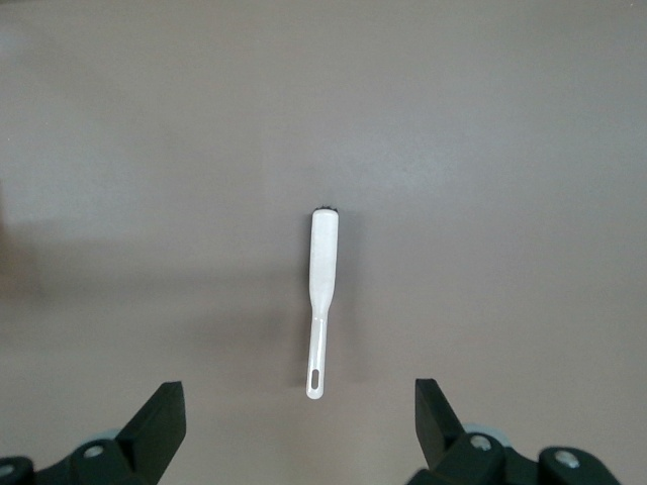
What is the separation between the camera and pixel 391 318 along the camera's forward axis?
0.635 metres

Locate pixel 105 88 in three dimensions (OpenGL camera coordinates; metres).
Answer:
(-0.349, 0.247, -0.615)

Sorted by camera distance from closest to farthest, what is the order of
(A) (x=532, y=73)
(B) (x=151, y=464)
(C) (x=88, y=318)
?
(B) (x=151, y=464) < (A) (x=532, y=73) < (C) (x=88, y=318)

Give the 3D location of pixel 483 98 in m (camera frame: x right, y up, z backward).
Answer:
(0.244, 0.226, -0.602)

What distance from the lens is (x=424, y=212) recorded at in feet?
2.032

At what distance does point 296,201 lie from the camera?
623mm

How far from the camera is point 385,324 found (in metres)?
0.636

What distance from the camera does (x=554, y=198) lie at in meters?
0.613

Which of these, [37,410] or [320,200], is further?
[37,410]

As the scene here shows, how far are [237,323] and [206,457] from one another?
242 millimetres

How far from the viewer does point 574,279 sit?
623mm

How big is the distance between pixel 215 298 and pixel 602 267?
0.624 meters

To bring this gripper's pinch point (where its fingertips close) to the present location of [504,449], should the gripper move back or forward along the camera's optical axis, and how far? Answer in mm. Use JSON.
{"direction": "back", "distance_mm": 56}

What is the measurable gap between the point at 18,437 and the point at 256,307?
0.474 meters

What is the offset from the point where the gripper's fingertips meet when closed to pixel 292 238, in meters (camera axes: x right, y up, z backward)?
(-0.042, 0.068, -0.464)

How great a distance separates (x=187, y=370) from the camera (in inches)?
25.64

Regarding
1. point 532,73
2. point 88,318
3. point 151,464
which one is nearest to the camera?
point 151,464

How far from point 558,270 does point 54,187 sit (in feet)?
2.709

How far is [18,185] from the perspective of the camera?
631 mm

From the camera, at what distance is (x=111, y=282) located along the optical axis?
0.641m

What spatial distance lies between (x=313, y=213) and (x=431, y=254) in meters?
0.199

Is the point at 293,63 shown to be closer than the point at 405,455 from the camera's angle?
Yes

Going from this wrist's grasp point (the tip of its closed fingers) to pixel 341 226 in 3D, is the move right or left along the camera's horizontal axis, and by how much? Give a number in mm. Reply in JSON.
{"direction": "right", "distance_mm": 35}

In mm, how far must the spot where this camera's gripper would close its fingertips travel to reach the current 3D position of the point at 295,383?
516

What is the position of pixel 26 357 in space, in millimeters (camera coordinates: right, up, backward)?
(-506, -191, -656)

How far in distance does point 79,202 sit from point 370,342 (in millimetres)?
526
